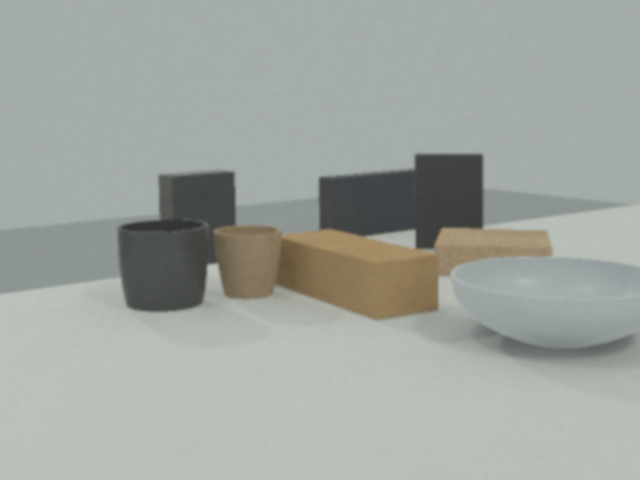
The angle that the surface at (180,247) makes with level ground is 89 degrees.
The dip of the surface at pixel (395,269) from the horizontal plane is 89 degrees.
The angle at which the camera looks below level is 9 degrees.
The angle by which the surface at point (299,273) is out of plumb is 0 degrees.
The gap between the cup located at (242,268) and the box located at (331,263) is 0.6cm.
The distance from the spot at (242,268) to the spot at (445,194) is 25.1cm.
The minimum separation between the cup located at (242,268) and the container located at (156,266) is 0.7cm.
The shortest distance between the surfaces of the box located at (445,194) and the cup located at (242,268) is 19.3cm.
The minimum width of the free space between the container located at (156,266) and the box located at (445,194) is 24.2cm.
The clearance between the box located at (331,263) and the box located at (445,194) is 13.7cm.
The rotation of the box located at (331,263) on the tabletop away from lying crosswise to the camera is 58 degrees.
